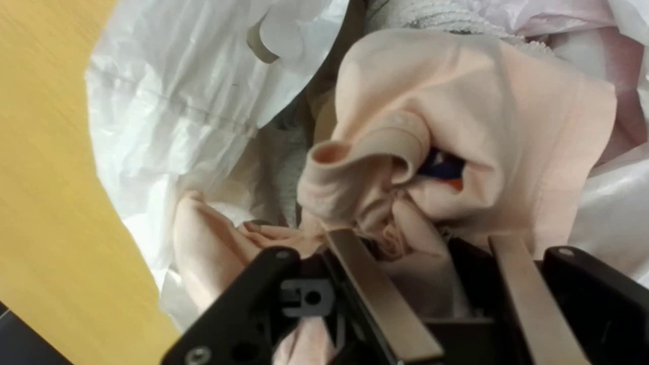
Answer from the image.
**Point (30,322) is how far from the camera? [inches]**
23.7 in

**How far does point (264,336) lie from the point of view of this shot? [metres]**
0.085 m

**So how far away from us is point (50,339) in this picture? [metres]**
0.603 m

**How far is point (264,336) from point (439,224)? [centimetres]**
7.9 cm

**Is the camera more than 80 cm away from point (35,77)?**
no

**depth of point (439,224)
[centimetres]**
13.7 cm

